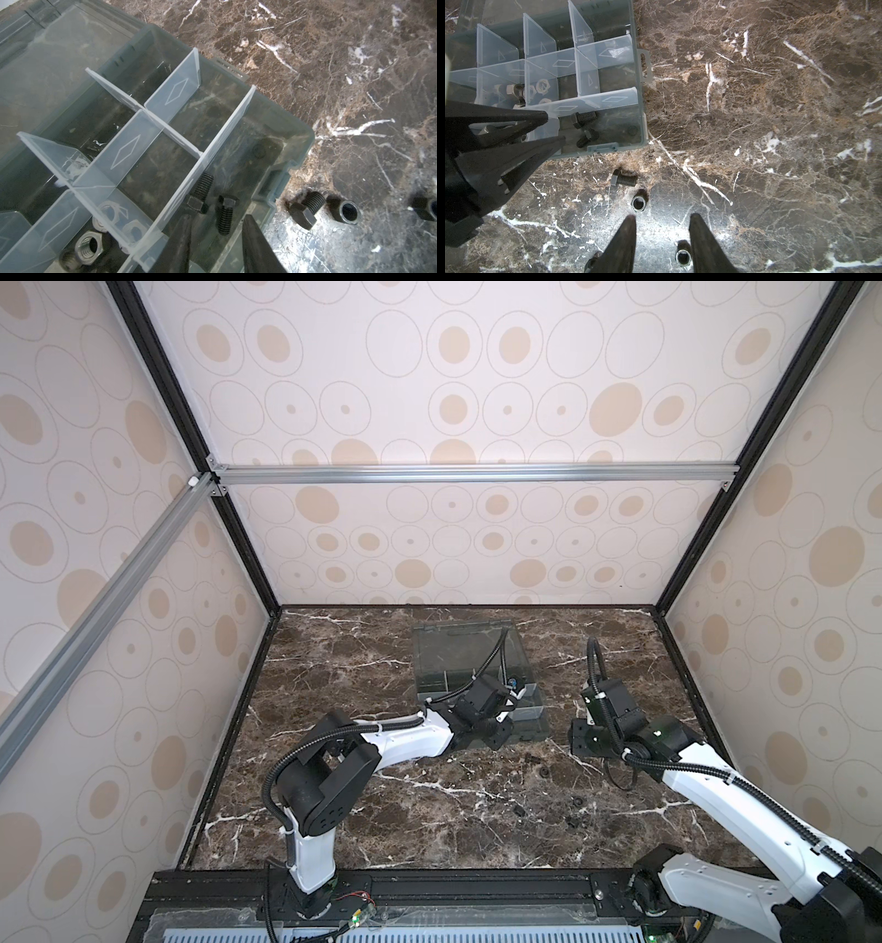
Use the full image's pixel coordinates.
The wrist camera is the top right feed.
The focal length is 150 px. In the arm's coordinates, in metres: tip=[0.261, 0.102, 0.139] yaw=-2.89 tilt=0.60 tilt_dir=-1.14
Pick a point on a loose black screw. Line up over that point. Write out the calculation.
Loose black screw: at (624, 180)
Spot straight below the gripper: (674, 184)
Error right in the image ≈ -0.072 m
Error up in the image ≈ 0.006 m
Image right, in the arm's axes = (cos(yaw), sin(yaw)) = (cos(-2.89), sin(-2.89)) = (-0.969, -0.249)
Image up, in the arm's axes = (-sin(yaw), cos(yaw)) = (0.249, -0.969)
Move = error right × image right + error up × image up = -0.072 × (-0.969, -0.249) + 0.006 × (0.249, -0.969) = (0.071, 0.012) m
New position = tip + move = (0.261, 0.102) + (0.071, 0.012) = (0.332, 0.114) m
Distance to move = √(0.071² + 0.012²) = 0.072 m
Lined up before the move (within 0.02 m)? 0.072 ≥ 0.02, so no
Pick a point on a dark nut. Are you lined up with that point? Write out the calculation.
Dark nut: at (682, 257)
Spot straight below the gripper: (674, 184)
Error right in the image ≈ 0.012 m
Error up in the image ≈ -0.088 m
Image right, in the arm's axes = (cos(yaw), sin(yaw)) = (cos(-2.89), sin(-2.89)) = (-0.969, -0.249)
Image up, in the arm's axes = (-sin(yaw), cos(yaw)) = (0.249, -0.969)
Move = error right × image right + error up × image up = 0.012 × (-0.969, -0.249) + (-0.088) × (0.249, -0.969) = (-0.034, 0.082) m
New position = tip + move = (0.261, 0.102) + (-0.034, 0.082) = (0.227, 0.184) m
Distance to move = √((-0.034)² + 0.082²) = 0.089 m
Lined up (within 0.02 m)? 0.089 ≥ 0.02, so no
